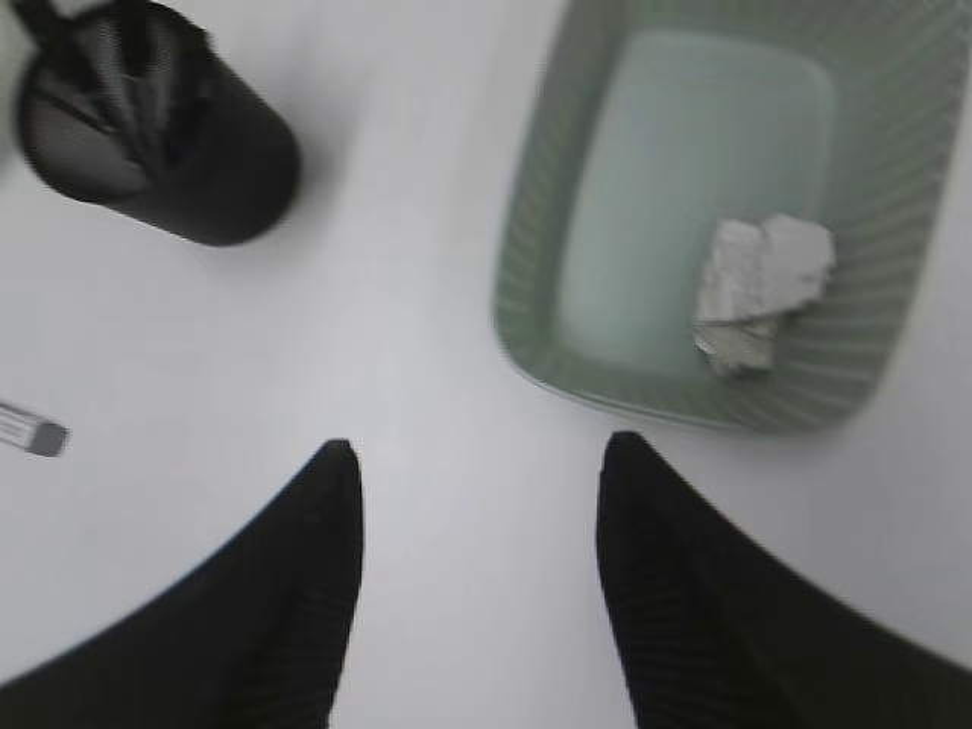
The basket located at (524, 290) closer than 30cm to the fingertips? Return a boolean. true
How far should I advance the hand so its fingertips are level with the waste paper located at (760, 290) in centimeters? 18.7
How far to the left or right of where the gripper is pointing is the waste paper located at (760, 290) in centimeters? right: 11.9
